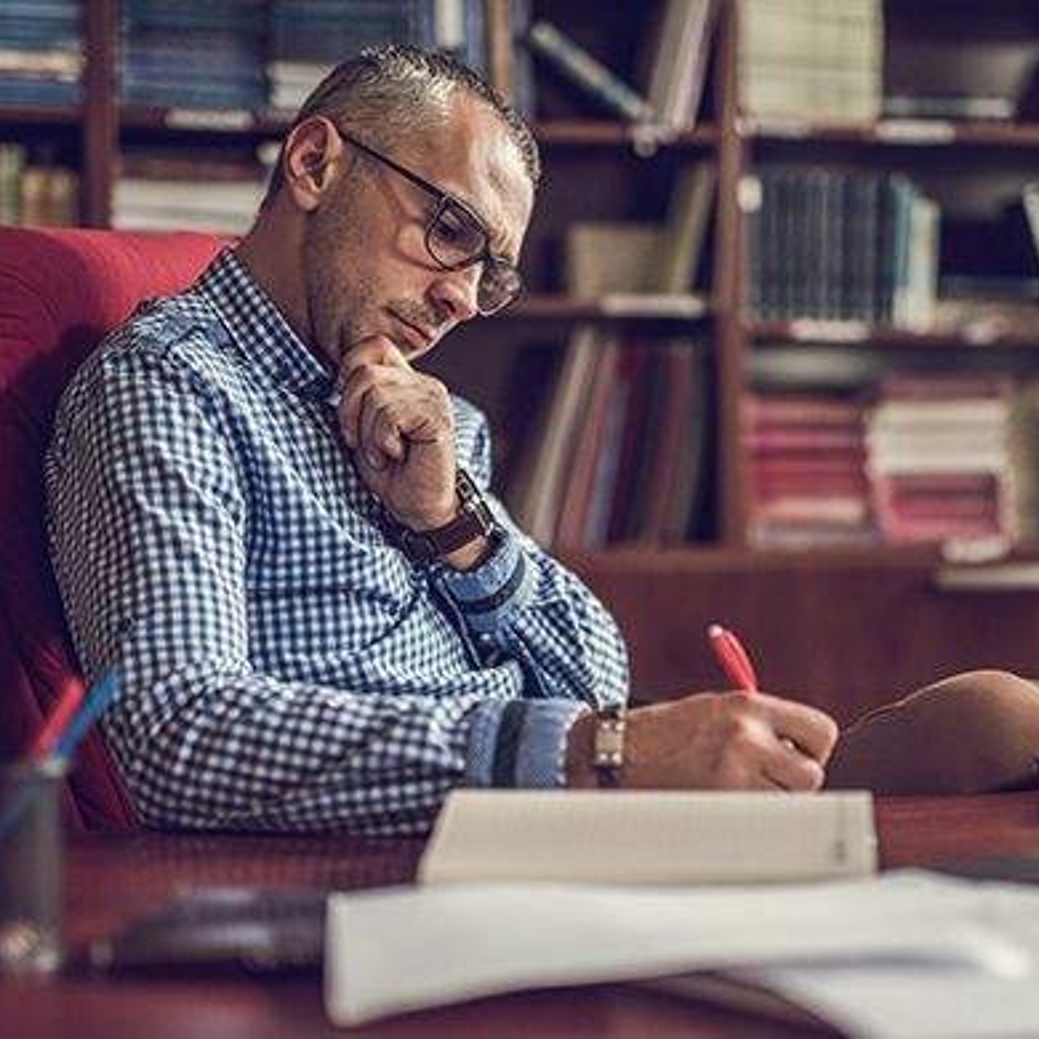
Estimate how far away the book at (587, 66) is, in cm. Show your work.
Endpoints: (529, 27), (646, 119)
Real size ≈ 23.4 cm
Size in pixels = √((646 - 529)² + (119 - 27)²) = 149 px
Focal length ≈ 3750 px
Depth = focal length × real size / size in pixels = 3750 × 23.4 / 149 = 588.9 cm
